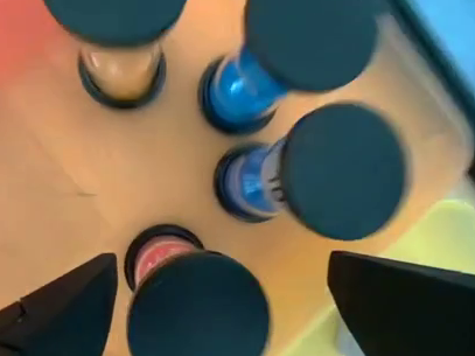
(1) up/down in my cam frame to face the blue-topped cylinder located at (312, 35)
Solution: up
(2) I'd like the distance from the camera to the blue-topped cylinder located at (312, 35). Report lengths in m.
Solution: 0.123 metres
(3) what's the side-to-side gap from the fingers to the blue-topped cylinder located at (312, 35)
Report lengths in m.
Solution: right: 0.029 metres
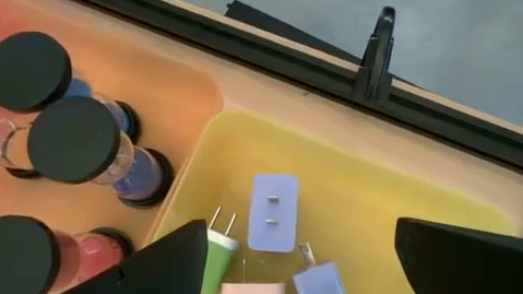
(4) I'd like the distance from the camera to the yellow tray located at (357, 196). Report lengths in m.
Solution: 0.263 metres
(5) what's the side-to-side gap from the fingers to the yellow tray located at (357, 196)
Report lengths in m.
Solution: right: 0.052 metres
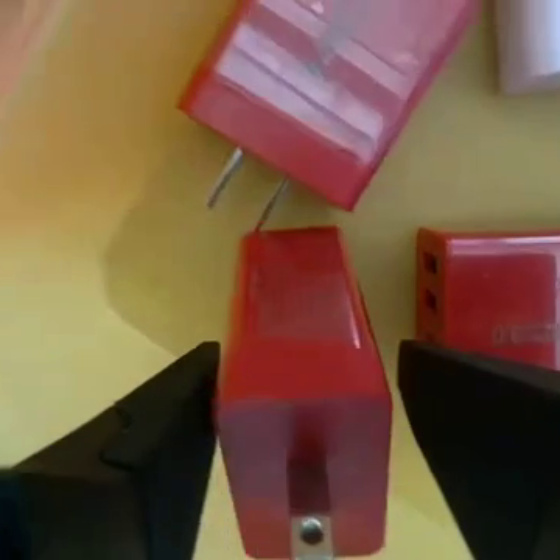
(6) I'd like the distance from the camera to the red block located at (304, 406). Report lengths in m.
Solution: 0.074 metres
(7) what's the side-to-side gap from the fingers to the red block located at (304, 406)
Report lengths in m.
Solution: left: 0.005 metres
